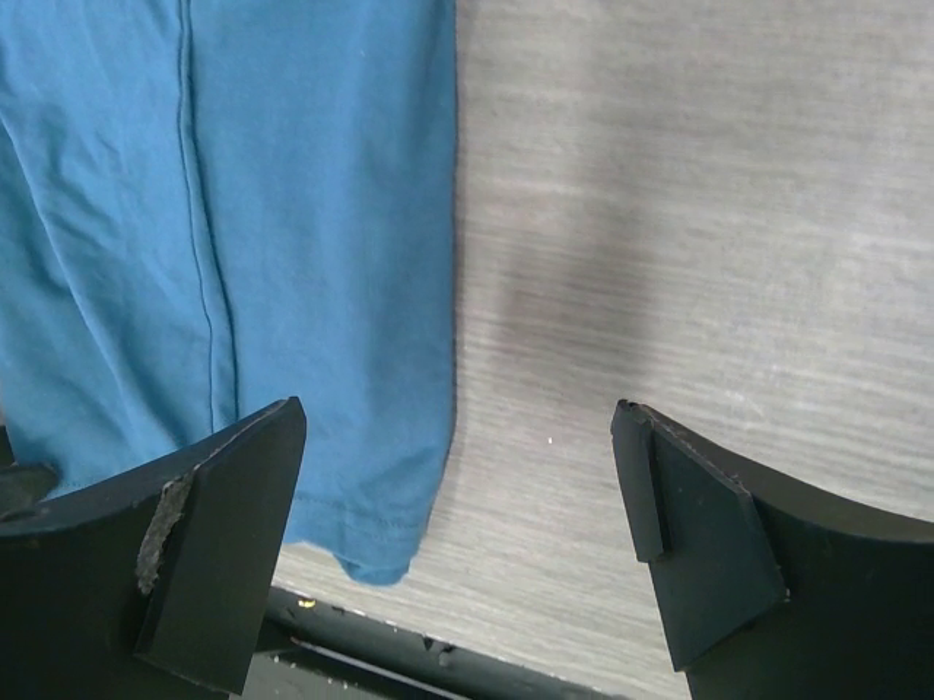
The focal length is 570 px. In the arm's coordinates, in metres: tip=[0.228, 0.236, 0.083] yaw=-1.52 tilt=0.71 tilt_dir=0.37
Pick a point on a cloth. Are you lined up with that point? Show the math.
Cloth: pixel (228, 171)
Where the gripper would land if it went straight down: (510, 362)
Offset right in the picture ≈ -0.108 m
Offset up in the picture ≈ 0.070 m
Picture right, in the arm's axes = (cos(yaw), sin(yaw)) = (cos(-1.52), sin(-1.52)) = (0.051, -0.999)
Picture up, in the arm's axes = (-sin(yaw), cos(yaw)) = (0.999, 0.051)
Move = offset right * picture right + offset up * picture up = -0.108 * (0.051, -0.999) + 0.070 * (0.999, 0.051) = (0.064, 0.111) m
Goal = tip + move = (0.228, 0.236) + (0.064, 0.111) = (0.292, 0.347) m
Distance to move = sqrt(0.064^2 + 0.111^2) = 0.128 m
Lined up (within 0.02 m)? 0.128 >= 0.02, so no
